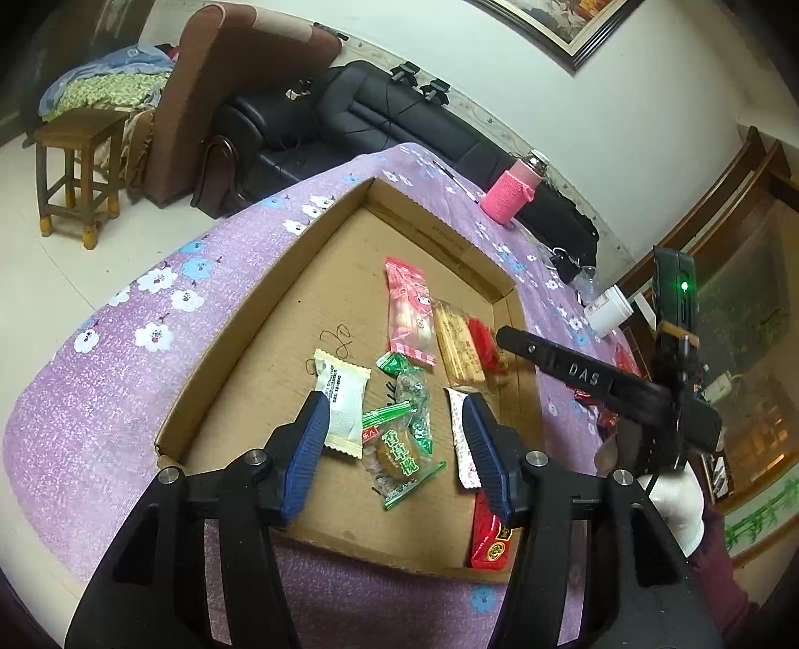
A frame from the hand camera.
A straight line from the shallow cardboard box at column 325, row 289 to the pink snack packet at column 412, row 336 would be 67 mm long.
To fit around the pink snack packet, the fingers should spread 31 mm.
